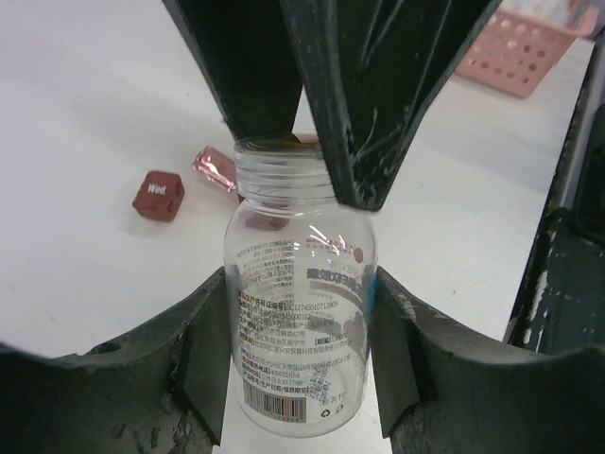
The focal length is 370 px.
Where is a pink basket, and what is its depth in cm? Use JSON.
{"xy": [517, 47], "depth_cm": 37.3}
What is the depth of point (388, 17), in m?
0.073
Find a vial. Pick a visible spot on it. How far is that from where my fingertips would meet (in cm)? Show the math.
Where the fingertips would meet: at (302, 274), depth: about 14.9 cm
Vial: at (301, 251), depth: about 9.8 cm
Forward = object depth - fingertip depth = 9.8 - 14.9 = -5.1 cm
Right of the fingertips: about 0.0 cm
Down from the fingertips: about -1.3 cm
Total distance = sqrt(forward^2 + right^2 + down^2) = sqrt((-5.1)^2 + 0.0^2 + (-1.3)^2) = 5.3 cm
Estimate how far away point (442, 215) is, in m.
0.323
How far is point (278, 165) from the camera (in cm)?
9.2
